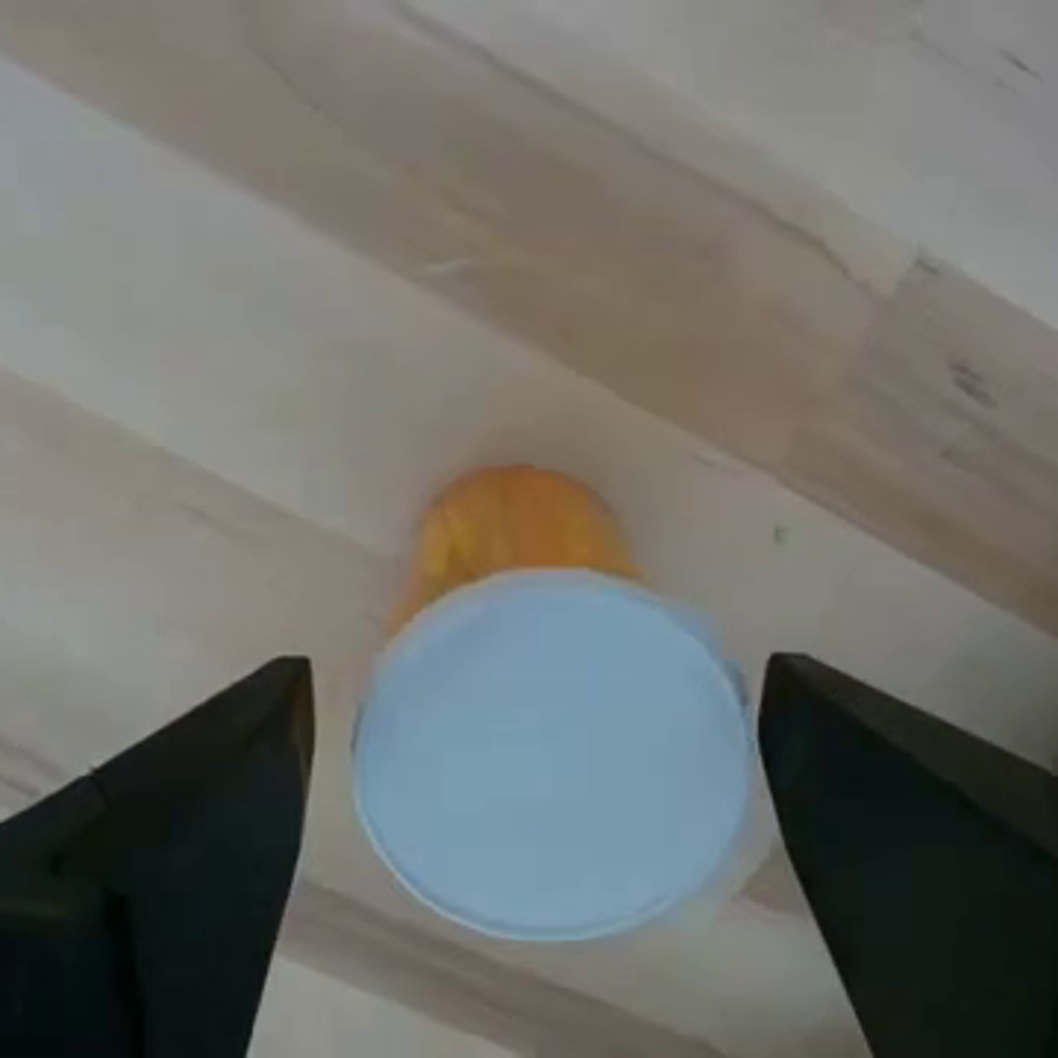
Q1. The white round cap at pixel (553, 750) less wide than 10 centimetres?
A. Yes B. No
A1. A

